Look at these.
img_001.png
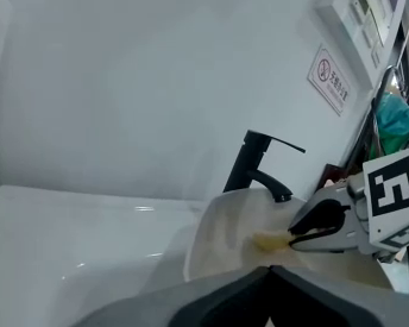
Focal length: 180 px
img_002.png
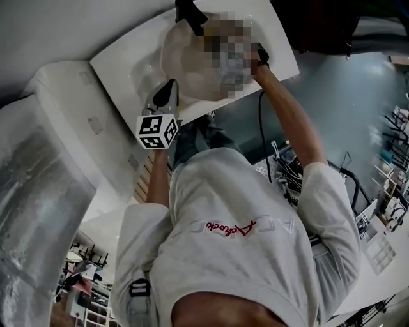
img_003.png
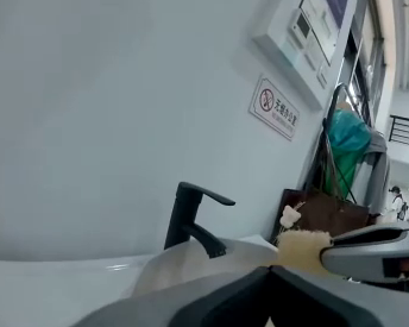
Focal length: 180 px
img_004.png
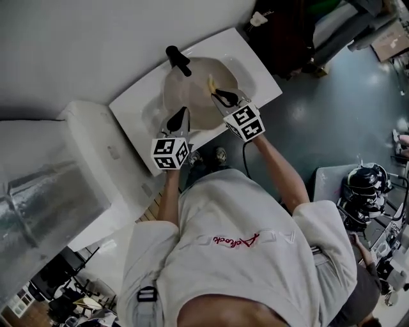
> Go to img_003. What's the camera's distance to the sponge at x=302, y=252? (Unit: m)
Roughly 0.153 m from the viewpoint.
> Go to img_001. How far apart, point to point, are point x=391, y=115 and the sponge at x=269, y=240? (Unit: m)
I get 0.814 m.
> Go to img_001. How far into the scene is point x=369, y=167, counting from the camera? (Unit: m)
About 0.137 m from the camera.
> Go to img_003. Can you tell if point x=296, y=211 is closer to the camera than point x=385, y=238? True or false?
false
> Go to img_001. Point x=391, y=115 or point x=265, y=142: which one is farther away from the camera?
Point x=391, y=115 sits farther back.
